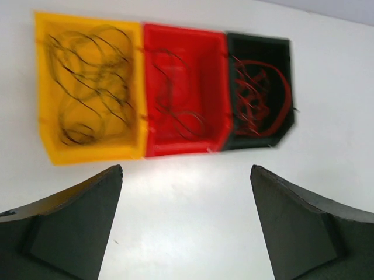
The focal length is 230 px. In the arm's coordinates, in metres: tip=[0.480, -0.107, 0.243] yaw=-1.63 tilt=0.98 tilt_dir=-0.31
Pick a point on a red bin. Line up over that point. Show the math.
Red bin: at (184, 149)
Where the gripper would land: (138, 160)
Error right in the picture ≈ 0.062 m
Error up in the picture ≈ 0.019 m
Picture right, in the arm's axes = (cos(yaw), sin(yaw)) = (cos(-1.63), sin(-1.63)) = (-0.059, -0.998)
Picture up, in the arm's axes = (-sin(yaw), cos(yaw)) = (0.998, -0.059)
Move = error right × picture right + error up × picture up = 0.062 × (-0.059, -0.998) + 0.019 × (0.998, -0.059) = (0.015, -0.063) m
New position = tip + move = (0.480, -0.107) + (0.015, -0.063) = (0.495, -0.170) m
Length of the move = √(0.015² + (-0.063)²) = 0.065 m
Lined up already (within 0.02 m)? 0.065 ≥ 0.02, so no
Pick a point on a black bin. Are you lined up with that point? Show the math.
Black bin: at (257, 140)
Where the gripper would land: (138, 160)
Error right in the picture ≈ 0.191 m
Error up in the picture ≈ 0.033 m
Picture right, in the arm's axes = (cos(yaw), sin(yaw)) = (cos(-1.63), sin(-1.63)) = (-0.059, -0.998)
Picture up, in the arm's axes = (-sin(yaw), cos(yaw)) = (0.998, -0.059)
Move = error right × picture right + error up × picture up = 0.191 × (-0.059, -0.998) + 0.033 × (0.998, -0.059) = (0.022, -0.193) m
New position = tip + move = (0.480, -0.107) + (0.022, -0.193) = (0.502, -0.300) m
Length of the move = √(0.022² + (-0.193)²) = 0.194 m
Lined up (within 0.02 m)? 0.194 ≥ 0.02, so no
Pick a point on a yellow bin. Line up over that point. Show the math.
Yellow bin: at (88, 153)
Where the gripper would land: (138, 160)
Error right in the picture ≈ -0.071 m
Error up in the picture ≈ 0.012 m
Picture right, in the arm's axes = (cos(yaw), sin(yaw)) = (cos(-1.63), sin(-1.63)) = (-0.059, -0.998)
Picture up, in the arm's axes = (-sin(yaw), cos(yaw)) = (0.998, -0.059)
Move = error right × picture right + error up × picture up = -0.071 × (-0.059, -0.998) + 0.012 × (0.998, -0.059) = (0.016, 0.070) m
New position = tip + move = (0.480, -0.107) + (0.016, 0.070) = (0.496, -0.037) m
Length of the move = √(0.016² + 0.070²) = 0.072 m
Lined up already (within 0.02 m)? 0.072 ≥ 0.02, so no
